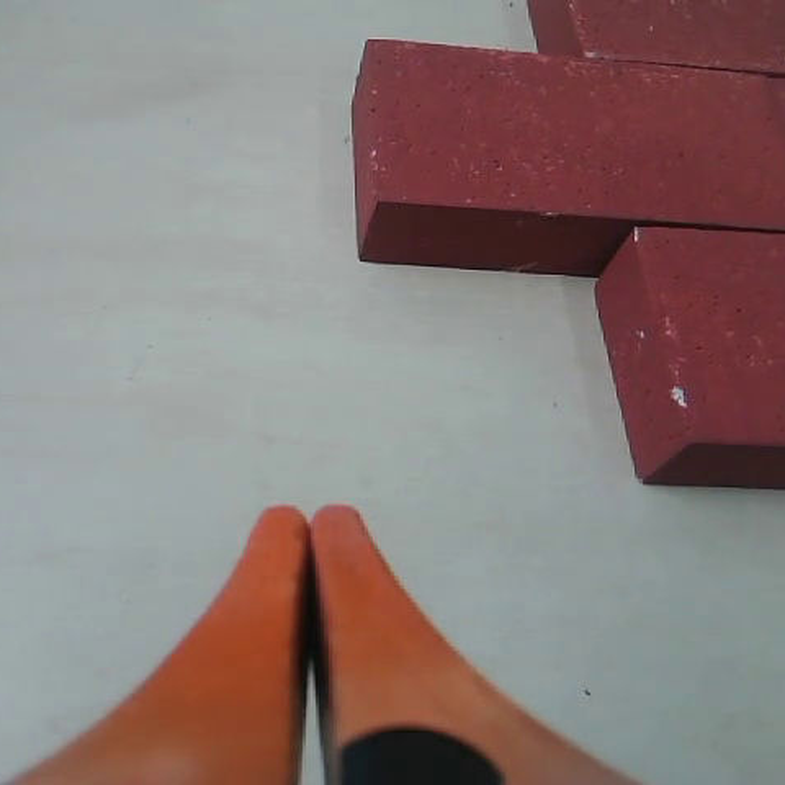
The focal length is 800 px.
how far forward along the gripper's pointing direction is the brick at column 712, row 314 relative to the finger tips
Roughly 260 millimeters.

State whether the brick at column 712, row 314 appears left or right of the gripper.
From what I can see, right.

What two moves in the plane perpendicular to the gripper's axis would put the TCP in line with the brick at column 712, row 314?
Go 190 millimeters right and 43 millimeters down.

